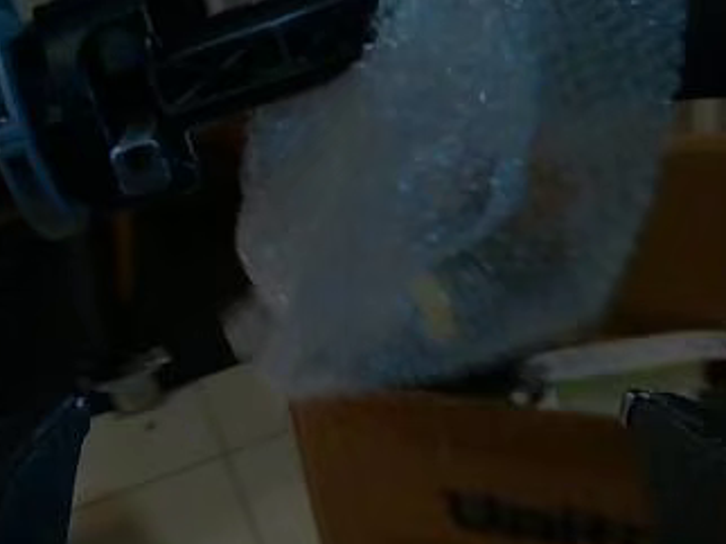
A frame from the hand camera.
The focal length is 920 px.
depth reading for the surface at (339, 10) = 9 in
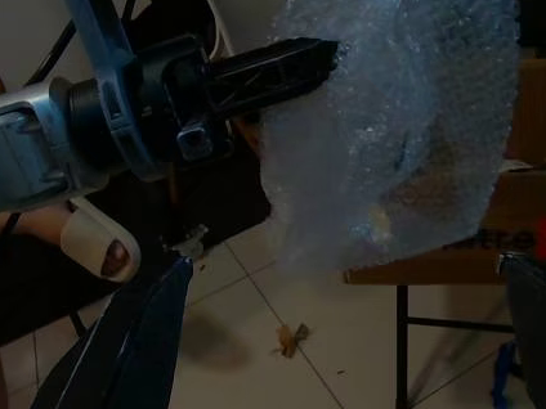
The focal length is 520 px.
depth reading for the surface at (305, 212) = 11 in
